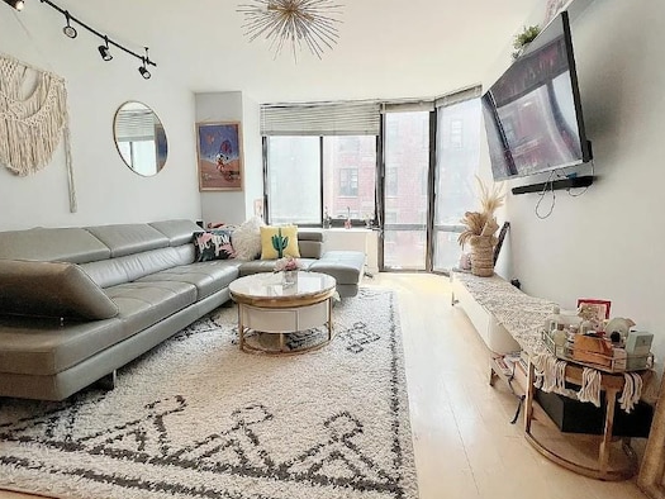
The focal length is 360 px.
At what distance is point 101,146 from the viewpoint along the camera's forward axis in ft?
10.9

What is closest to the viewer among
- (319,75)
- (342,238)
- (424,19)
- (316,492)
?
(316,492)

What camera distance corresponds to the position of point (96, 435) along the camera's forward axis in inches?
65.9

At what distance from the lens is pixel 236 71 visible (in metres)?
4.12

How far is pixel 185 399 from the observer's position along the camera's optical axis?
1.97 metres

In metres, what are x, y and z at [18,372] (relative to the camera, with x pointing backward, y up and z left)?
(-1.67, -0.57, 1.44)

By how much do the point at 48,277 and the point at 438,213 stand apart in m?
4.49

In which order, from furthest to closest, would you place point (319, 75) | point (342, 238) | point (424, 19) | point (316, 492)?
point (342, 238) > point (319, 75) > point (424, 19) > point (316, 492)

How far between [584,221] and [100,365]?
277cm

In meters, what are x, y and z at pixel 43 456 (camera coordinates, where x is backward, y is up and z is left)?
(-1.53, -0.88, 1.22)

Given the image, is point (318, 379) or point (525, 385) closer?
point (525, 385)

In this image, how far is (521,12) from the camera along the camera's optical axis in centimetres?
272

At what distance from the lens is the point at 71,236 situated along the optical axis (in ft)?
9.02

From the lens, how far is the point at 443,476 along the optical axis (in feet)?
4.61

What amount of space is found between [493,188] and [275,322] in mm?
2823

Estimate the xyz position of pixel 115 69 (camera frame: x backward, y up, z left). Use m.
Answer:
(-3.50, 1.69, 2.04)

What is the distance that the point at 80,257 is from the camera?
2.69 meters

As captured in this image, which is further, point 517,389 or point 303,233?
point 303,233

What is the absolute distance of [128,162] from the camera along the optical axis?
12.0 ft

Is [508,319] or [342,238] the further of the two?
[342,238]

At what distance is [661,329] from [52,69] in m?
4.13

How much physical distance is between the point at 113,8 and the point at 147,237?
1823 mm

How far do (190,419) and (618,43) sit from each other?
111 inches
